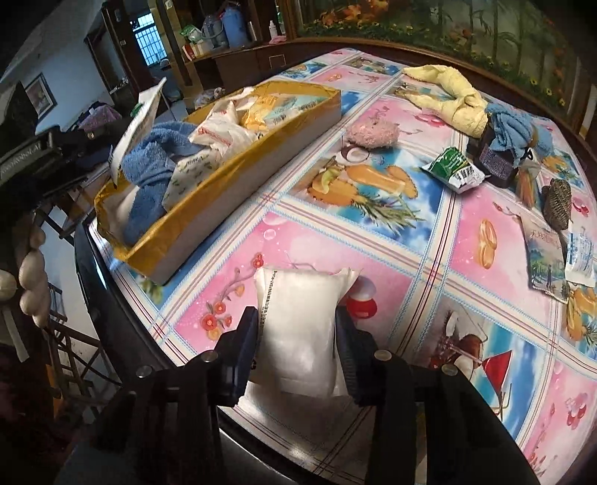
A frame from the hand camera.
Can you tell how far the point at (388, 315) is from the camera in mm? Answer: Approx. 136mm.
Determine whether the point at (402, 371) or the point at (281, 148) is closer to the camera. Answer: The point at (402, 371).
Given the point at (385, 107) and the point at (173, 95), return the one closer to the camera. Answer: The point at (385, 107).
Depth reading at the point at (352, 246) in mm? Answer: Approx. 165mm.
